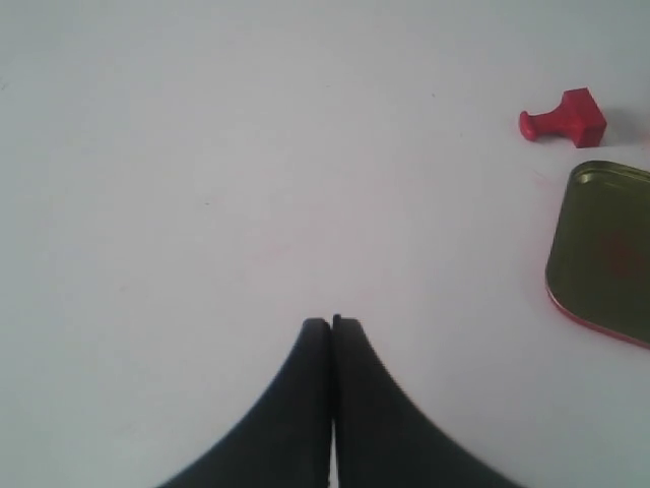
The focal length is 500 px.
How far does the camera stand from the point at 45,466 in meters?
0.242

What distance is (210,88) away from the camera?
0.435 metres

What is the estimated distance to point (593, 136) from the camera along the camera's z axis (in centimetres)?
37.2

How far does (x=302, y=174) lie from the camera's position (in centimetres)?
36.6

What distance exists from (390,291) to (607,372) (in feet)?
0.399

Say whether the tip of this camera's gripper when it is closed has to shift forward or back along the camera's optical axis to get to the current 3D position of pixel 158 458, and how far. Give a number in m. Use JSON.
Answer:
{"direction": "forward", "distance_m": 0.124}

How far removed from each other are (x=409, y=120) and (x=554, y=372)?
0.219 meters

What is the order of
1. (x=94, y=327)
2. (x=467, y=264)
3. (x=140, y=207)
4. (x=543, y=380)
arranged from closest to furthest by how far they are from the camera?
(x=543, y=380), (x=94, y=327), (x=467, y=264), (x=140, y=207)

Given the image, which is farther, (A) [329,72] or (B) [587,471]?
(A) [329,72]

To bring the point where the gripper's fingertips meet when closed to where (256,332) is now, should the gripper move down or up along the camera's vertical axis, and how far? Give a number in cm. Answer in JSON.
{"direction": "down", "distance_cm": 3.2}

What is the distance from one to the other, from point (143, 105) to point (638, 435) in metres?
0.404

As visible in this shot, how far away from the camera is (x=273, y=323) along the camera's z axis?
28.8cm

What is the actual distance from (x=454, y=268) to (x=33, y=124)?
0.344 metres

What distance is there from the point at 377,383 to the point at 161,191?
0.301 metres

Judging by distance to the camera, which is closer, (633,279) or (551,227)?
(633,279)

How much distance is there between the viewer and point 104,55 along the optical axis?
1.539ft

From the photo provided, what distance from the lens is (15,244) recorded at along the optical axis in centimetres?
32.7

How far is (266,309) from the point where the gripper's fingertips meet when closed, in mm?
179

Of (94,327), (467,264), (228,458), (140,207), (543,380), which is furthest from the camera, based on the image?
(140,207)

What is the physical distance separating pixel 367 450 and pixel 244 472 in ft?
0.053

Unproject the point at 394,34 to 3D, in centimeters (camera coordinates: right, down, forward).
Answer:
(7.0, -18.3, 49.3)

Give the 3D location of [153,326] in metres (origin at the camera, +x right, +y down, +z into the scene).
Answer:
(-0.097, 0.060, 0.288)

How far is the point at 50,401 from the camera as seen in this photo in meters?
0.262

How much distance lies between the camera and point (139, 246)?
0.325 m

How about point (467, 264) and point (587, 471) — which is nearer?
point (587, 471)

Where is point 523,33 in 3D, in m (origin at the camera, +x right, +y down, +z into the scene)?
(0.195, -0.183, 0.492)

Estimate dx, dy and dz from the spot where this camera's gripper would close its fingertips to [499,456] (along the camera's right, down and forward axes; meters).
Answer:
(0.083, 0.081, 0.123)
